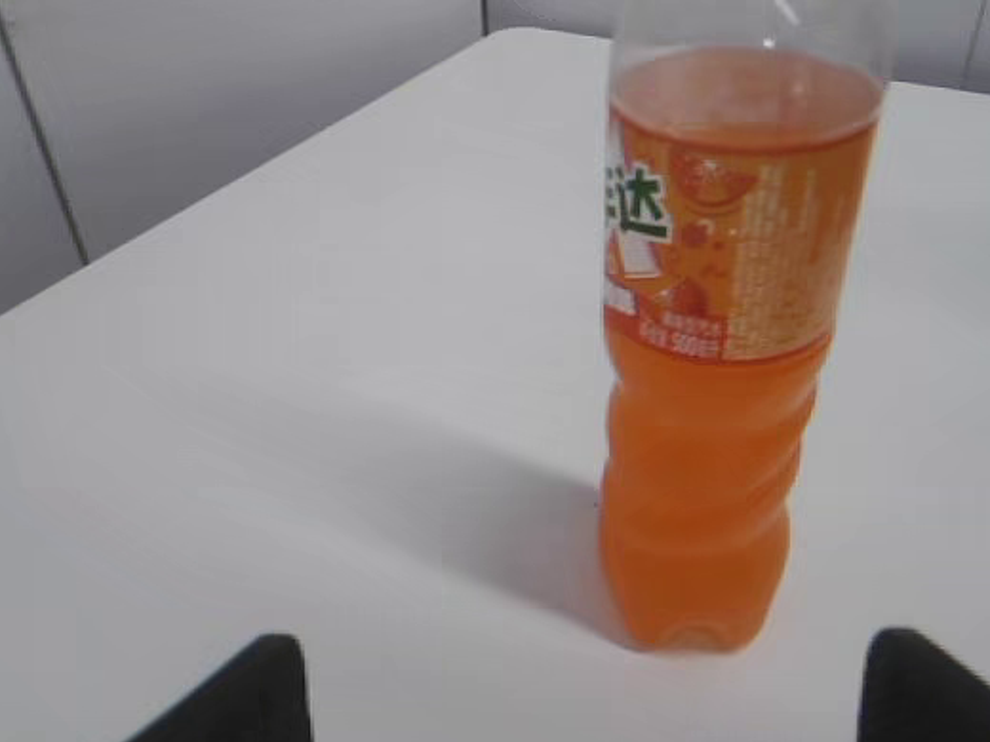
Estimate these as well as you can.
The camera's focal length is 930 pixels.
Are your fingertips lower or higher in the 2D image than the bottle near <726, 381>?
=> lower
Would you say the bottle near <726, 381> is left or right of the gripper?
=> right
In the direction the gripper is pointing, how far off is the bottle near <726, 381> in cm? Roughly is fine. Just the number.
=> 13
